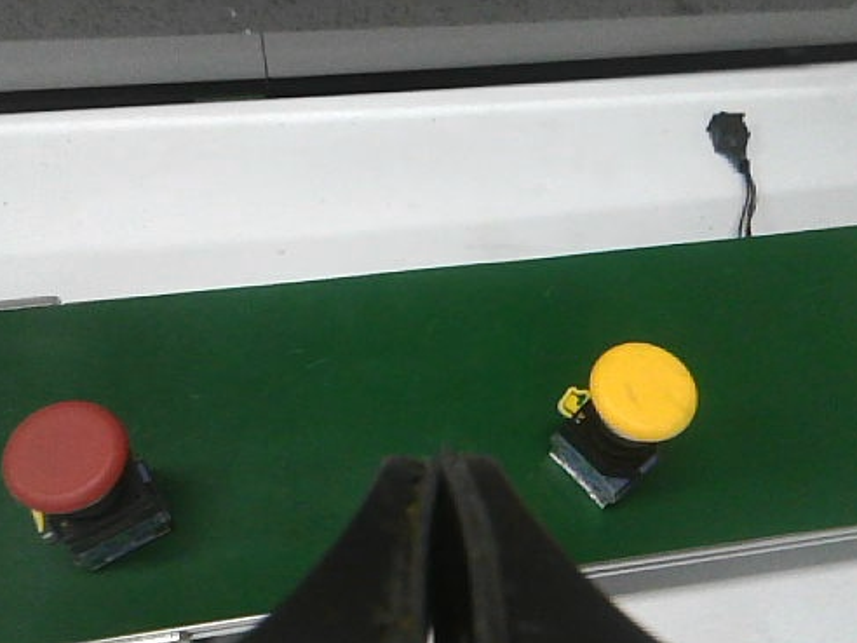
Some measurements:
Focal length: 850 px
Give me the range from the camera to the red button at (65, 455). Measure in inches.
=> Roughly 11.3 in from the viewpoint.
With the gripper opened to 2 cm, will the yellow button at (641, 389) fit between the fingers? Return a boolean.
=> false
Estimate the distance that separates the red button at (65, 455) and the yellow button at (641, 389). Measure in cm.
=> Looks like 20.3 cm.
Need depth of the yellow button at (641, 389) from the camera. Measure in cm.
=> I'd say 31.5 cm.
